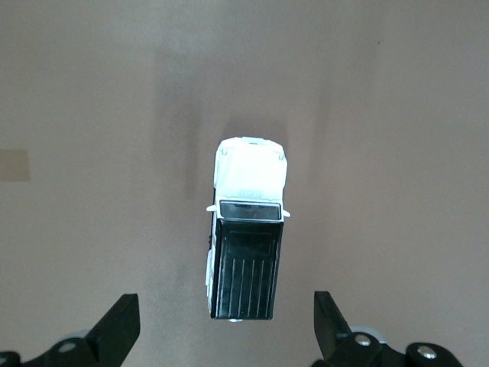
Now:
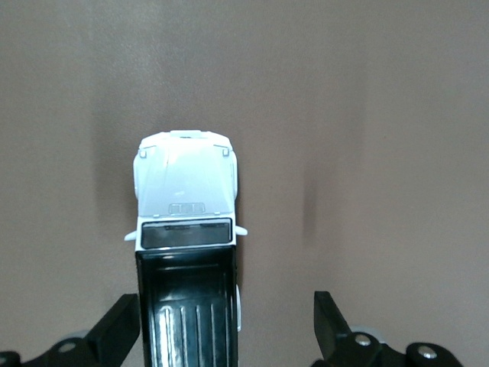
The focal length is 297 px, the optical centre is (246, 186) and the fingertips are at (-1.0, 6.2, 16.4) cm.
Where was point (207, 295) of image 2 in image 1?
[260, 253]
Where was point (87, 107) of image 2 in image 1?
[183, 110]
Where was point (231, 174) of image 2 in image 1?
[283, 173]
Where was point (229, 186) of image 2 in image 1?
[280, 181]
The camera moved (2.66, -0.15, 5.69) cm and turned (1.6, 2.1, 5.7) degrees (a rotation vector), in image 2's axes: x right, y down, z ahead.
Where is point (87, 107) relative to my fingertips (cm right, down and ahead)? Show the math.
In image 1: (183, 110)
Lens distortion: small
Without the rotation = (183, 110) rotated by (-1.6, -2.1, -5.7) degrees = (165, 125)
Disparity in x = 165 - 87 = 78 px
Pixels from centre = 165 - 246 = -81 px
Depth = (focal length × move right - pixels from centre × move ahead) / disparity = (297 × 2.66 - (-81) × 5.69) / 78 = (790.02 - (-460.89)) / 78 = 1250.91 / 78 = 16.0 cm
Right of the camera = (x - centre x) × depth / focal length = (87 - 246) × 16.0 / 297 = -8.6 cm
Down from the camera = (y - centre y) × depth / focal length = (107 - 186) × 16.0 / 297 = -4.3 cm
From the fingertips = (right, down, depth) - fingertips = (-8.6, -4.3, 16.0) - (-1.0, 6.2, 16.4) = (-7.6, -10.5, -0.4) cm
Would the fingertips close on that exact spot? no
